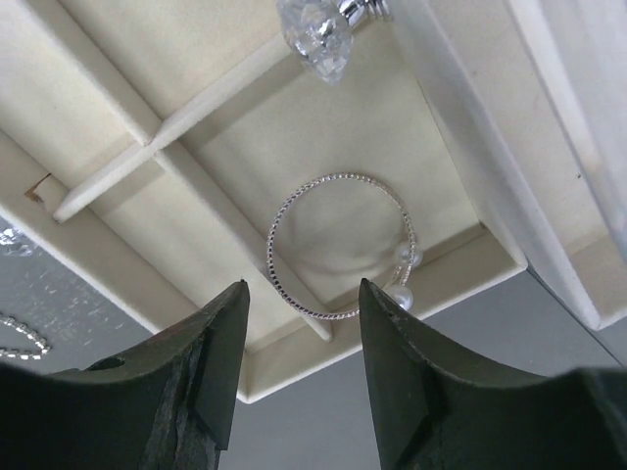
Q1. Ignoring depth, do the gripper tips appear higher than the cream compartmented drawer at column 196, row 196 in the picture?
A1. no

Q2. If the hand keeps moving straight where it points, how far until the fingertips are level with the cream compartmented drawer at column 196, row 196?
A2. about 0.4 inches

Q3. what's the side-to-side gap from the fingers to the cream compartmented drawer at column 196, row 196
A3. 1.3 inches to the left

